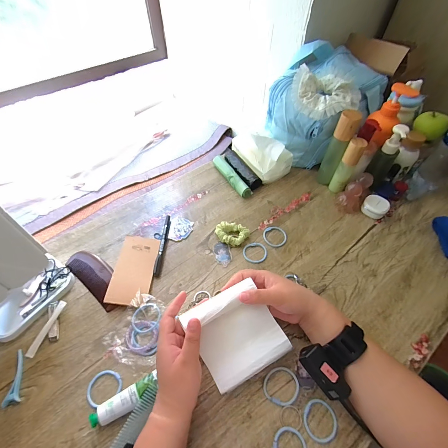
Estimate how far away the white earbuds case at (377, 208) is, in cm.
57.5
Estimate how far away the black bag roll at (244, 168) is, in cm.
64.0
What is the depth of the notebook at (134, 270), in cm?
47.3
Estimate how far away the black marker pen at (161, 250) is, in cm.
51.6
